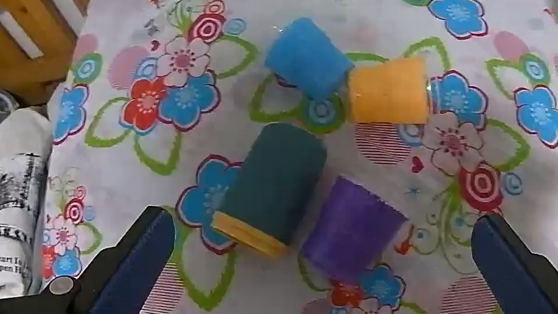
What is the distance between the purple cup at (357, 225) and the blue cup at (302, 54), measured point to point?
Options: 6.7 inches | 13.6 inches

6.7 inches

Which is at less depth: the purple cup at (357, 225) or the blue cup at (302, 54)?
Options: the blue cup | the purple cup

the purple cup

In the real world, how wide is the blue cup at (302, 54)?
Options: 6.6 inches | 3.1 inches

3.1 inches

